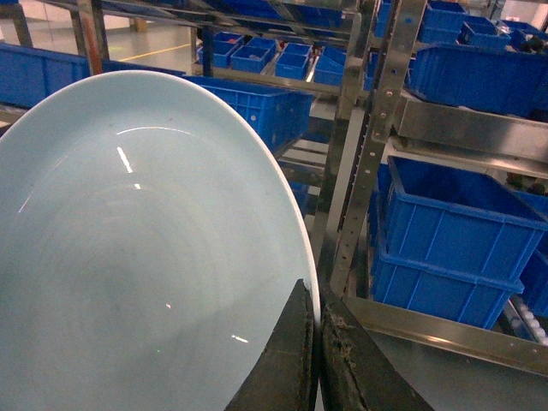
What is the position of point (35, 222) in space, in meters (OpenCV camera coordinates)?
(-0.104, 0.004, 0.147)

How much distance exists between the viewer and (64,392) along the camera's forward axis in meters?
0.130

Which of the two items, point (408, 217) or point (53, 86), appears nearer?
point (408, 217)

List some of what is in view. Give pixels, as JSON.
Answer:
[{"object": "blue tray", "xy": [244, 110]}]

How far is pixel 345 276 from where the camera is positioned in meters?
1.126

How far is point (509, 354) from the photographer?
0.956 m

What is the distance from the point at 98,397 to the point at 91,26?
103.3 centimetres

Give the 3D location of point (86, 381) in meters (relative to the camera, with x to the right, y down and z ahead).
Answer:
(-0.072, 0.064, 0.130)

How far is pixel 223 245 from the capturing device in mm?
121

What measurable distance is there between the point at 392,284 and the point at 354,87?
53.4 centimetres

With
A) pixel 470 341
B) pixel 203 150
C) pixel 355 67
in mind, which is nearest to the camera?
pixel 203 150

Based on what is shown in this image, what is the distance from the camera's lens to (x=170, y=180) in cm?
13.3

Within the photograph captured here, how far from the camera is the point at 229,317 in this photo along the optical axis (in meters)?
0.117

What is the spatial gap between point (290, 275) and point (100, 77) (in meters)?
0.101

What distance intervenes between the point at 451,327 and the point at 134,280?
103.3 centimetres

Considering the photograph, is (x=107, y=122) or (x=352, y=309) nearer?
(x=107, y=122)

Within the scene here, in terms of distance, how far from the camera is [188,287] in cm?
12.5

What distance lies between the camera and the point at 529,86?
1043 millimetres
